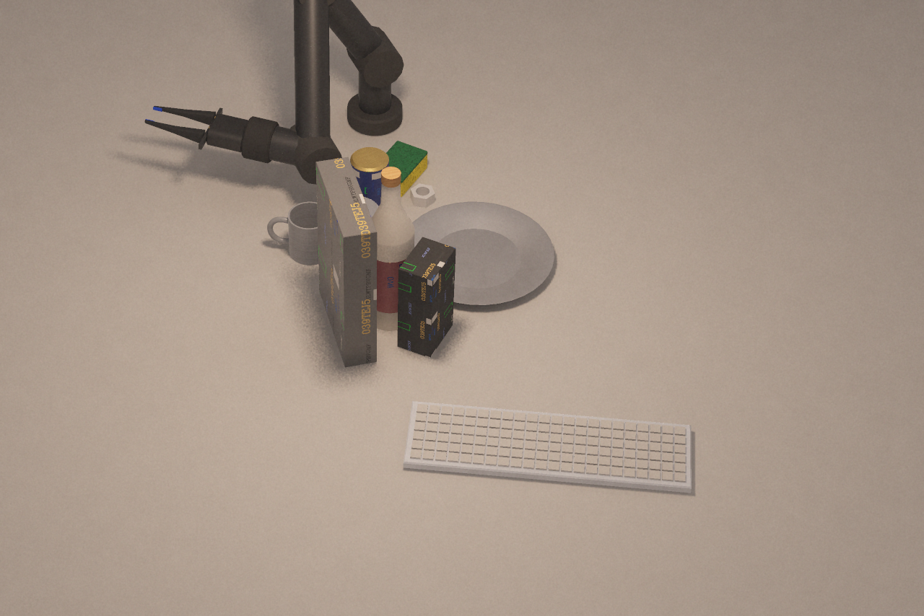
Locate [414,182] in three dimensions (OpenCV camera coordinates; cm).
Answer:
(-8.4, -22.3, 322.1)

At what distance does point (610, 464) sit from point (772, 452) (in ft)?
0.849

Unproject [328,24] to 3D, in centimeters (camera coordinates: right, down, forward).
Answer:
(-22.7, -48.4, 308.6)

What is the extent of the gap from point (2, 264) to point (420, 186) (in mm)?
727

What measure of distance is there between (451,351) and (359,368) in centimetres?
15.3

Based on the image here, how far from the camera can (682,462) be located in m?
2.738

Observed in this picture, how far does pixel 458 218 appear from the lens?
10.296 ft

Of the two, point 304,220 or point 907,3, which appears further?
point 907,3

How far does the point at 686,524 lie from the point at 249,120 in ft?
3.385

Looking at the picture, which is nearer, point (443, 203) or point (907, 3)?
point (443, 203)

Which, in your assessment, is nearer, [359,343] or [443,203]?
[359,343]

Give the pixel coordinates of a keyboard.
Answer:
(549, 446)

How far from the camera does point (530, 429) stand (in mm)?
2774

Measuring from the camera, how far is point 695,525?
2669 mm

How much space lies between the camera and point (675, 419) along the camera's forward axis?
2824mm

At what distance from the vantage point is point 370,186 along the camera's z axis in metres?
3.076

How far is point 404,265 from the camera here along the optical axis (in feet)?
9.215

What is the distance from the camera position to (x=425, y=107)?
3.383 m
